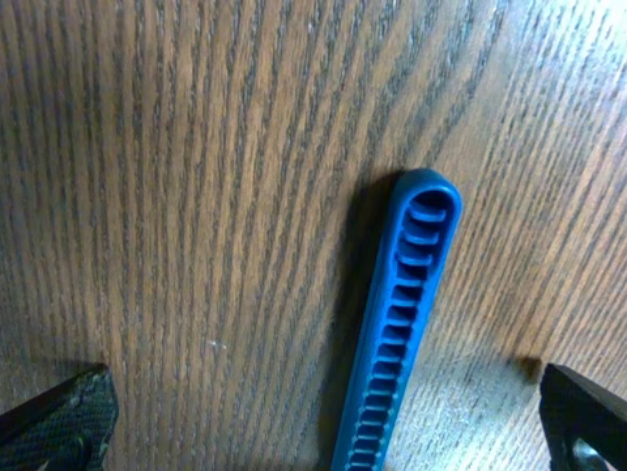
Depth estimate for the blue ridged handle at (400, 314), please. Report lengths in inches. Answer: about 3 in
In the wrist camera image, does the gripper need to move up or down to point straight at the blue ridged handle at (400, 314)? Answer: up
